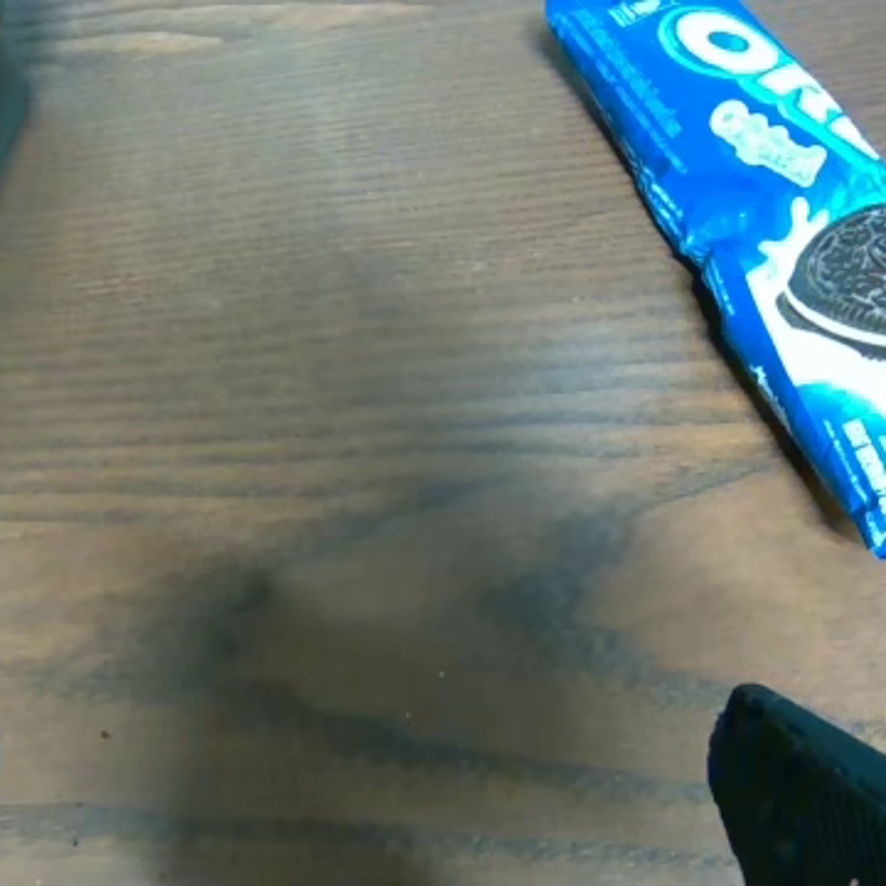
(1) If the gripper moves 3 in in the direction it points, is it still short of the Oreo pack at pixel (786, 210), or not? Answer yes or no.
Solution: Yes
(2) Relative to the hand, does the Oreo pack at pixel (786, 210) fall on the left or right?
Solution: Right
